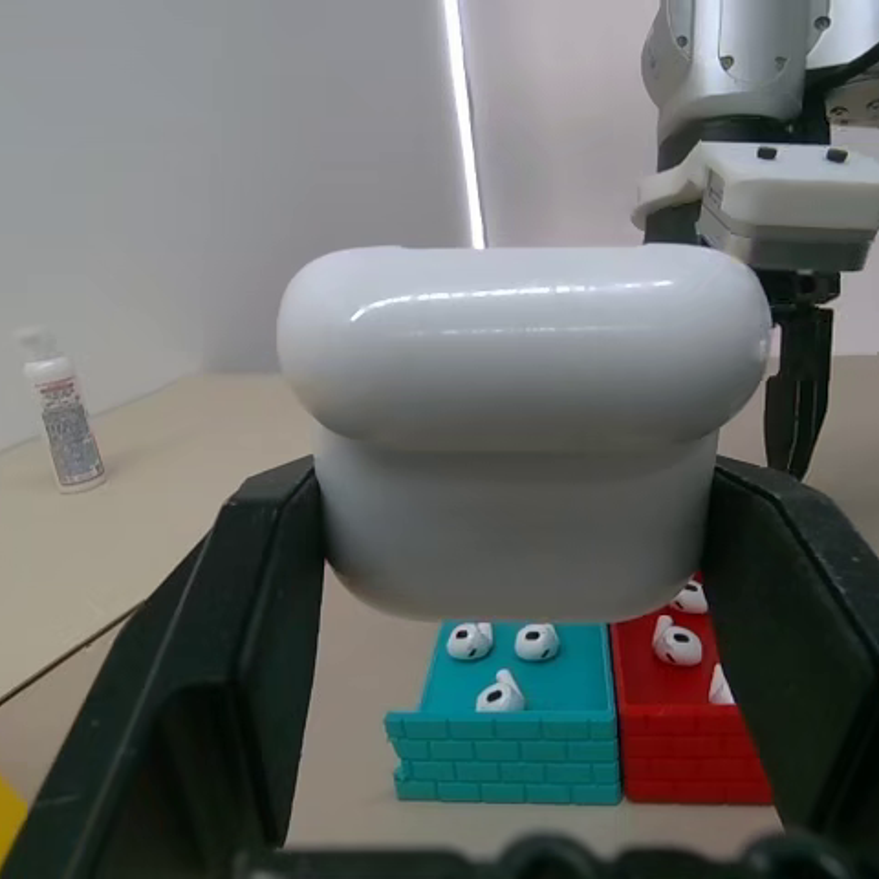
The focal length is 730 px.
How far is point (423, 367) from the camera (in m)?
0.074
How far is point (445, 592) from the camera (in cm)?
9.3
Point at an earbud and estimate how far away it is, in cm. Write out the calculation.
Pixel: (676, 645)
Opposite edges: (655, 636), (703, 648)
Size in pixels = √((703 - 655)² + (648 - 636)²) = 49 px
Physical size ≈ 1.8 cm
Depth = focal length × physical size / size in pixels = 730 × 1.8 / 49 = 26.8 cm
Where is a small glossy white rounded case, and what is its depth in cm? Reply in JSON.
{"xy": [520, 407], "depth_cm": 7.5}
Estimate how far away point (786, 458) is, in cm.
29.3
